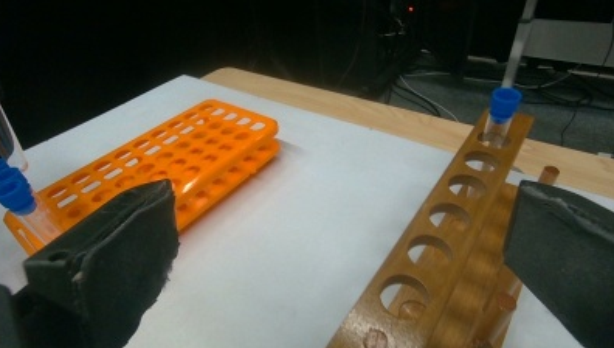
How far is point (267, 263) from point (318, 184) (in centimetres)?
10.6

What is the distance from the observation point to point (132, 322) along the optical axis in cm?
6.9

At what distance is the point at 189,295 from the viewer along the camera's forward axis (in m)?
0.268

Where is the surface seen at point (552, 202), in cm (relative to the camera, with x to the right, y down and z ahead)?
(5.3, 0.6, 7.2)

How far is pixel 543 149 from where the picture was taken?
15.49 inches

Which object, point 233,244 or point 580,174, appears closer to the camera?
point 233,244

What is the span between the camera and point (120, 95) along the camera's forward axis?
1150mm

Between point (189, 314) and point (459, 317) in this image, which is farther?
point (189, 314)

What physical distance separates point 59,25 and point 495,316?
1.198m

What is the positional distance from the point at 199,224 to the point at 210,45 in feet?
4.397

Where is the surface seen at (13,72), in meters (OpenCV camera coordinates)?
(-0.762, -0.263, 0.861)

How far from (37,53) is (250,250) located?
99.0 centimetres

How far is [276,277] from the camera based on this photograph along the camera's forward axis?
27.4 cm

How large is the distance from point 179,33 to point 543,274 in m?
1.472

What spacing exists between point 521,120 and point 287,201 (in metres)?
0.215

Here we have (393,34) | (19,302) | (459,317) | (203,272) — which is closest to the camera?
(19,302)

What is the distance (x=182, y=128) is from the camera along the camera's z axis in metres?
0.381

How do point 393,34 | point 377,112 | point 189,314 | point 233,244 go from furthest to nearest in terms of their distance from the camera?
point 393,34 > point 377,112 > point 233,244 > point 189,314

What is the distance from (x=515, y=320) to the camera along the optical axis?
22.7 cm

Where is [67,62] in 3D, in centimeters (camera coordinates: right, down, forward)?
(-70.1, -32.4, 97.2)

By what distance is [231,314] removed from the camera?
252mm

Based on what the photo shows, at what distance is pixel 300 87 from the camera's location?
1.929 feet

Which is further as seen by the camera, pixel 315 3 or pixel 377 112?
pixel 315 3
